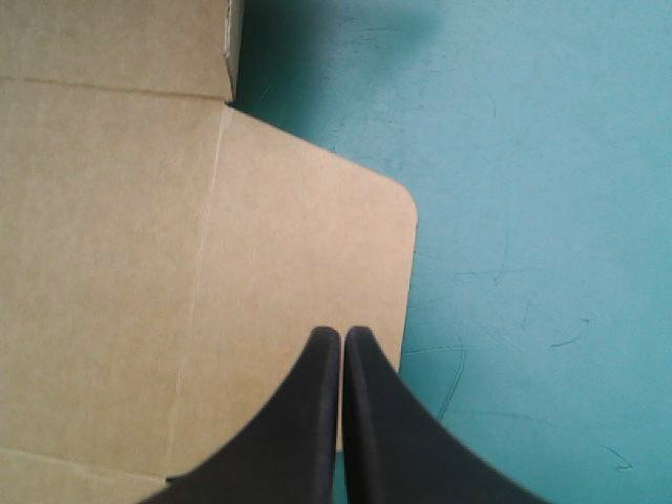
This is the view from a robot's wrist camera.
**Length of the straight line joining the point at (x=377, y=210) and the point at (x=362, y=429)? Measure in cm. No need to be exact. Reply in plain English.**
About 18 cm apart.

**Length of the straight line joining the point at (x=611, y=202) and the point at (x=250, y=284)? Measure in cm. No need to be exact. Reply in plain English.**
About 17 cm apart.

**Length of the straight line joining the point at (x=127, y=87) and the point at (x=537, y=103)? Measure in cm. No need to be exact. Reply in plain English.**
About 20 cm apart.

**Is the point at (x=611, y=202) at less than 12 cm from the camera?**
No.

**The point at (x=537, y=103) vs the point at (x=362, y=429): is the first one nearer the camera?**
No.

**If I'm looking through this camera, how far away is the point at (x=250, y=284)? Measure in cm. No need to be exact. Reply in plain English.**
Close to 24 cm.

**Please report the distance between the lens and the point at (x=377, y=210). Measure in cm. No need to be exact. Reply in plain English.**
Approximately 25 cm.

